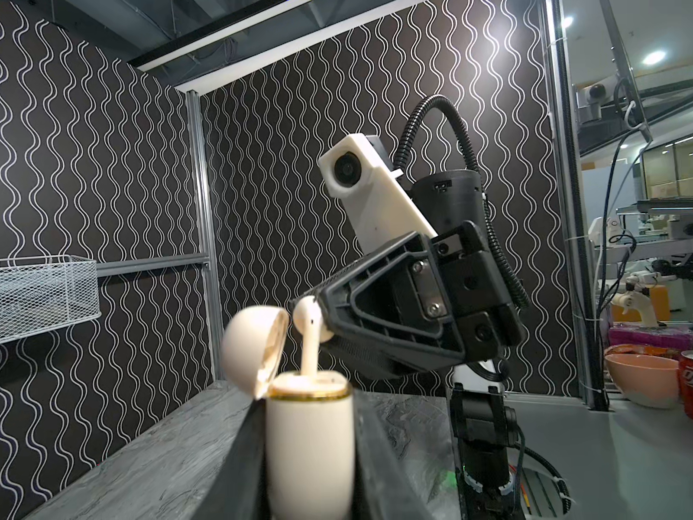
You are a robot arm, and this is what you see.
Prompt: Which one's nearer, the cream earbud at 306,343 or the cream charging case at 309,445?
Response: The nearer one is the cream charging case.

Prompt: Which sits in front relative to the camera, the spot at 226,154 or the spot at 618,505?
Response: It looks like the spot at 618,505 is nearer.

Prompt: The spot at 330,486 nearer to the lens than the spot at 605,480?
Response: Yes

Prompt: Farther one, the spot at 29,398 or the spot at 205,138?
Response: The spot at 205,138 sits farther back.

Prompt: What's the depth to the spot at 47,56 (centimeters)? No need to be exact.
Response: Estimated at 56 centimeters.

